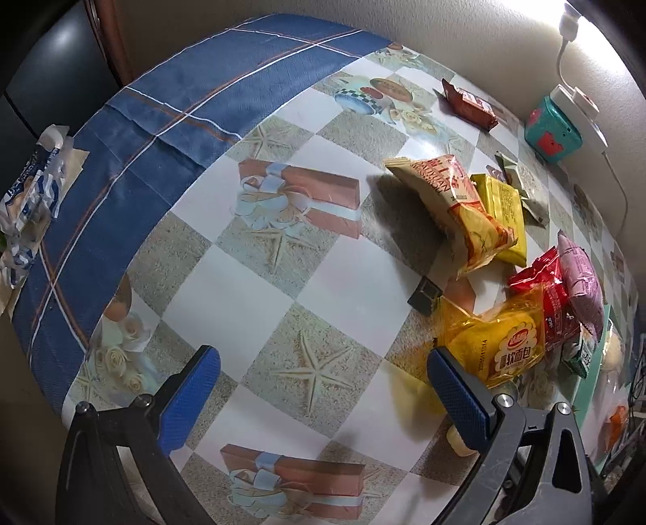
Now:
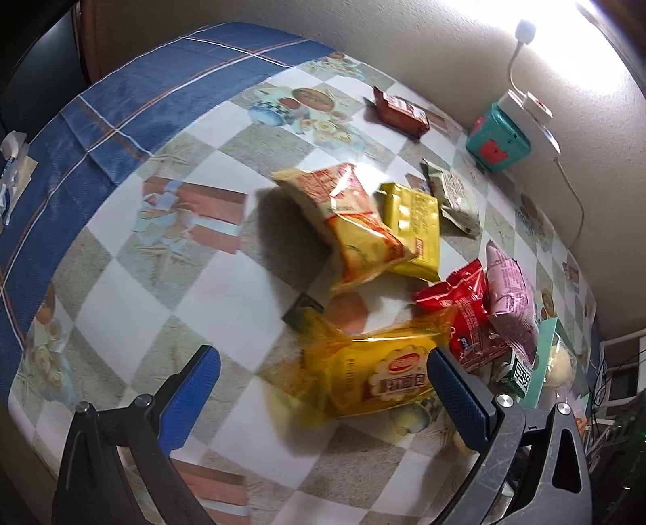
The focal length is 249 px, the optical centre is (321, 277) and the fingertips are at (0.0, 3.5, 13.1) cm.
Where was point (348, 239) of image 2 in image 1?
[471, 226]
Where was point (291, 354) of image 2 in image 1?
[417, 336]
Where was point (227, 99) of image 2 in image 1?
[309, 86]
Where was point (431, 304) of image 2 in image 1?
[521, 287]
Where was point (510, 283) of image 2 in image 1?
[582, 268]
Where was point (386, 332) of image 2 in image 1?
[498, 312]
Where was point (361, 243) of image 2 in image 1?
[481, 230]
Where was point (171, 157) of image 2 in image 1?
[265, 140]
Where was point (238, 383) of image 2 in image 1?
[367, 369]
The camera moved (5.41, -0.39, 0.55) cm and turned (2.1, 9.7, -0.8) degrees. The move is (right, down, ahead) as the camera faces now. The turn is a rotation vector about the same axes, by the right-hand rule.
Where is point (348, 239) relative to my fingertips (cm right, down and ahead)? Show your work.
In image 1: (471, 226)
Lens distortion: too large to triangulate
Depth by eye: about 14.0 cm
Right of the camera = (x - centre x) * depth / focal length = (348 - 321) * 14.0 / 249 = 1.5 cm
Down from the camera = (y - centre y) * depth / focal length = (239 - 277) * 14.0 / 249 = -2.1 cm
Offset = (right, down, depth) - fingertips = (1.5, -2.1, 14.0) - (0.0, 3.5, 13.1) = (1.5, -5.6, 0.9) cm
Would closing now pinch that exact spot? no
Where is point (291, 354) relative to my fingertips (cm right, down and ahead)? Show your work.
In image 1: (417, 336)
Lens distortion: too large to triangulate
Depth by eye: about 15.0 cm
Right of the camera: about -1.9 cm
Down from the camera: about 4.8 cm
Offset = (right, down, depth) - fingertips = (-1.9, 4.8, 15.0) - (0.0, 3.5, 13.1) = (-1.9, 1.3, 1.9) cm
Would closing now pinch that exact spot? no
